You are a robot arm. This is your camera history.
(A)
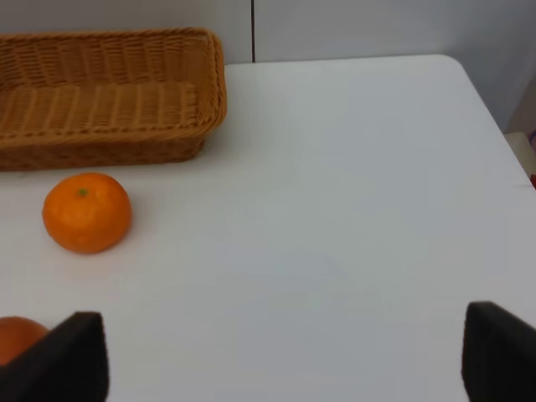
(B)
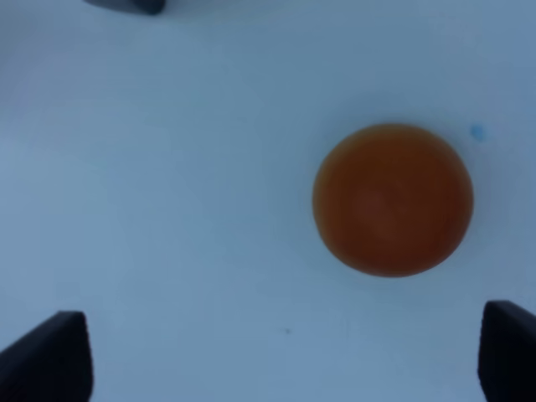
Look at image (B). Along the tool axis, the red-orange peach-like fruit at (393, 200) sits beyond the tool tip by 0.096 metres.
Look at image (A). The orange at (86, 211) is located 0.346 metres from the end effector's fingertips.
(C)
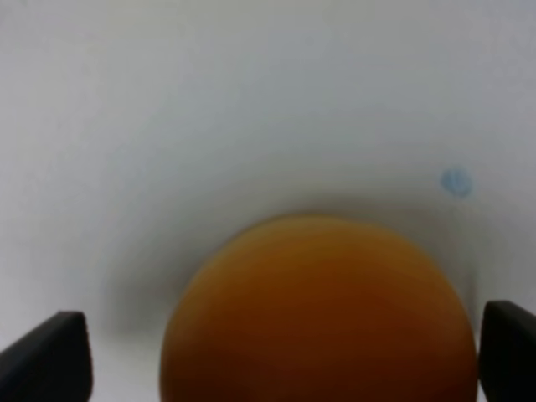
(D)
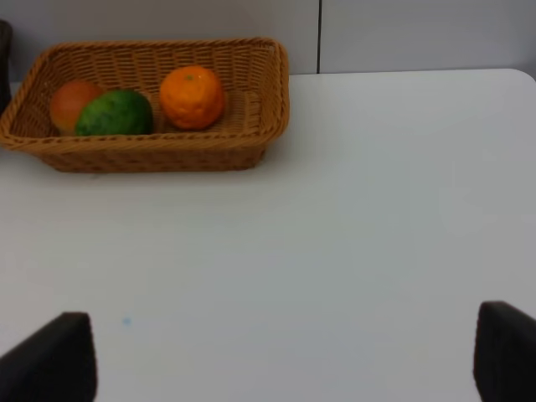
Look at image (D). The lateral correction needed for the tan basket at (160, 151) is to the left.
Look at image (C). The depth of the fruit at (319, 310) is 0.107 metres.
